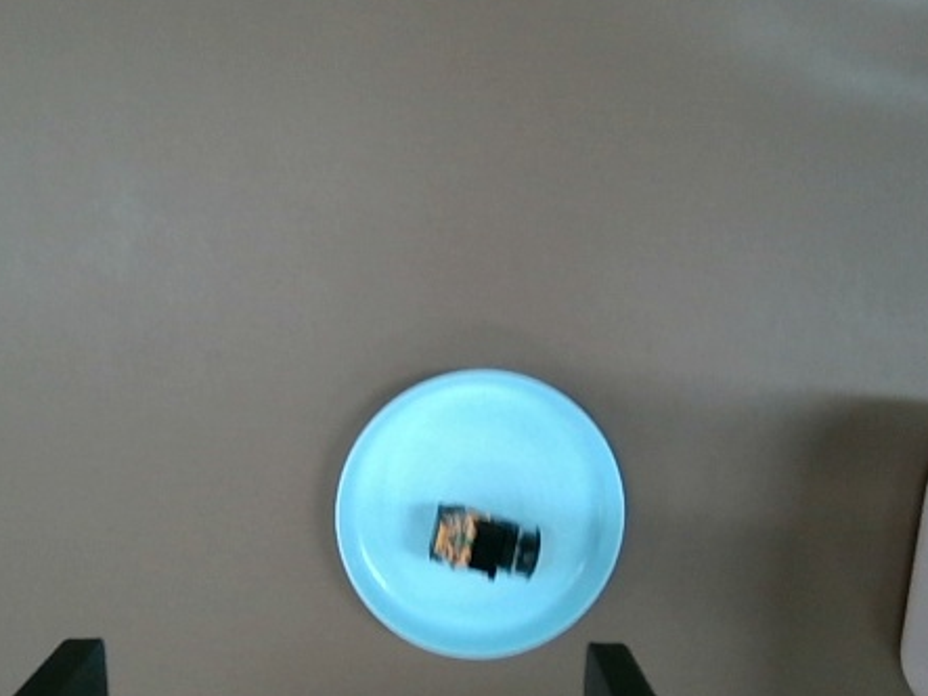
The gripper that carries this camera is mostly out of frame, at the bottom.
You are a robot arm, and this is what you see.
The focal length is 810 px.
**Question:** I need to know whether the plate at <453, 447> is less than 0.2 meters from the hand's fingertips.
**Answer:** no

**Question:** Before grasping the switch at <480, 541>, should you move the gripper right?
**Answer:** yes

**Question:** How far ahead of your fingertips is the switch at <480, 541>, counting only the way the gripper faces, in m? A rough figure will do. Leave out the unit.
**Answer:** 0.34

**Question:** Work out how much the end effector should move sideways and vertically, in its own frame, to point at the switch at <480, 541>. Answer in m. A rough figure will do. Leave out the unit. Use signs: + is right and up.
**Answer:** 0.06, -0.07

